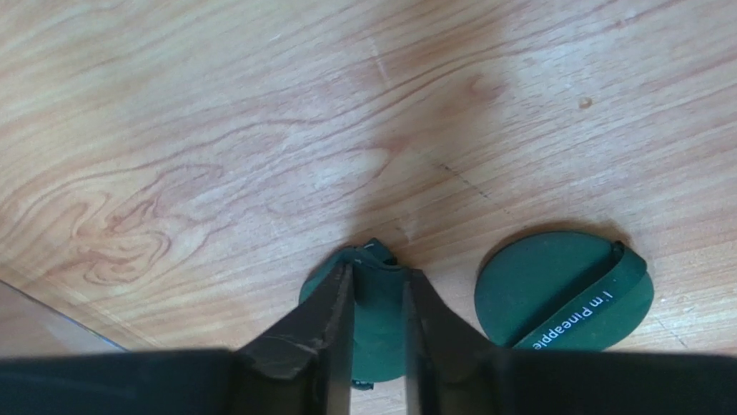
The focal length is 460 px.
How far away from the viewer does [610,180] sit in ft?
0.401

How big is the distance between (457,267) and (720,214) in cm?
7.4

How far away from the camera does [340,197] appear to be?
0.139 m

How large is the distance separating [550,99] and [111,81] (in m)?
0.119

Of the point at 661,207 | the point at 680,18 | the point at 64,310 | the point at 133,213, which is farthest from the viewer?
the point at 64,310

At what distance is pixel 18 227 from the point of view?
0.169m

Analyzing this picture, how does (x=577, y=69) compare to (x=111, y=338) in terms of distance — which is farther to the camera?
(x=111, y=338)

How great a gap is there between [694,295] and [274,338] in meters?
0.127

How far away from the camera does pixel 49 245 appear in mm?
171

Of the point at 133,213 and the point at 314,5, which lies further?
the point at 133,213

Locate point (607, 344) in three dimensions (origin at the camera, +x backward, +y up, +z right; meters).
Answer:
(-0.139, -0.043, 0.075)

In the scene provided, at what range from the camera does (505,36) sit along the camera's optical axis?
10.9 centimetres

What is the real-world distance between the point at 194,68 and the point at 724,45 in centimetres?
13.0

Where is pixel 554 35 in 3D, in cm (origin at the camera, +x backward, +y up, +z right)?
(-10.7, 4.0, 4.3)

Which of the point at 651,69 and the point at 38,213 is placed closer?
the point at 651,69

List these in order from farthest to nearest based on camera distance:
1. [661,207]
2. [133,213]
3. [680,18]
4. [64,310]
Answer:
[64,310], [133,213], [661,207], [680,18]

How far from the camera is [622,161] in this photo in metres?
0.119

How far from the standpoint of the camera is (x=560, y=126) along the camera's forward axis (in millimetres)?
117

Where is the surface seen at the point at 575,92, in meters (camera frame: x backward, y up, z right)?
(-0.113, 0.028, 0.051)

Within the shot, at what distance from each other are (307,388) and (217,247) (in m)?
0.095

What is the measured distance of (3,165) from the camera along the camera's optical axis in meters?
0.155

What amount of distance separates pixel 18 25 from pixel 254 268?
95mm

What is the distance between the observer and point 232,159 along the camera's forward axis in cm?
13.9
